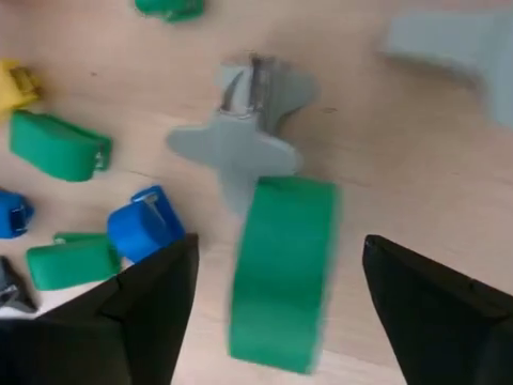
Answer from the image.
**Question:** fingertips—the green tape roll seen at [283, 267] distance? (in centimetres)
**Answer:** Approximately 1.7 cm.

